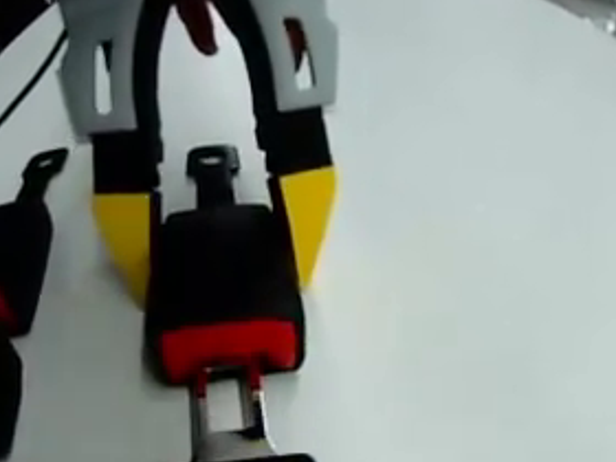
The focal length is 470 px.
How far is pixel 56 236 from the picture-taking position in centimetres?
21.0

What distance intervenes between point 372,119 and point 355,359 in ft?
0.63

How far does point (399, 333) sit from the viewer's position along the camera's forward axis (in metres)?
0.17

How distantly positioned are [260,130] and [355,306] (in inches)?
2.99

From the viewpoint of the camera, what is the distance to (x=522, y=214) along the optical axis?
0.786ft

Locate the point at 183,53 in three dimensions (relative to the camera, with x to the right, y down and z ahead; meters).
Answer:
(-0.109, -0.176, 0.415)

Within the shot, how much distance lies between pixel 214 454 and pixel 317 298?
0.254ft

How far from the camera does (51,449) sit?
0.412ft

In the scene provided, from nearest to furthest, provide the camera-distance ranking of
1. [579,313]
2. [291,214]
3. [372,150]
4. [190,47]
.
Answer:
[291,214]
[579,313]
[372,150]
[190,47]

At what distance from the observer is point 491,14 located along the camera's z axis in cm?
68.3

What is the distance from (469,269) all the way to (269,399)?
0.361ft

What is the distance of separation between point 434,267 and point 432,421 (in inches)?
2.97

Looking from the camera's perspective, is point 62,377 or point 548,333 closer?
point 62,377

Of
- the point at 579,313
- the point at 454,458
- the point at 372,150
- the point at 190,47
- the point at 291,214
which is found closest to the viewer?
the point at 454,458

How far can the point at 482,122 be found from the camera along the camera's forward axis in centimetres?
32.4

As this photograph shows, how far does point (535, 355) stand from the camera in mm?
168

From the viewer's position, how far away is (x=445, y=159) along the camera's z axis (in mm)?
274

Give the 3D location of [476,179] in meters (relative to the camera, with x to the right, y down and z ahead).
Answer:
(0.098, -0.034, 0.260)

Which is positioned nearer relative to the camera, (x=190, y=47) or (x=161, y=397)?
(x=161, y=397)

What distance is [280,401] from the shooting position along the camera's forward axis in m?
0.15

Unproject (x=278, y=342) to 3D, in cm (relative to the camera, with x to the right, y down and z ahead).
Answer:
(-0.9, 3.4, 14.0)

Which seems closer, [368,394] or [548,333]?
[368,394]
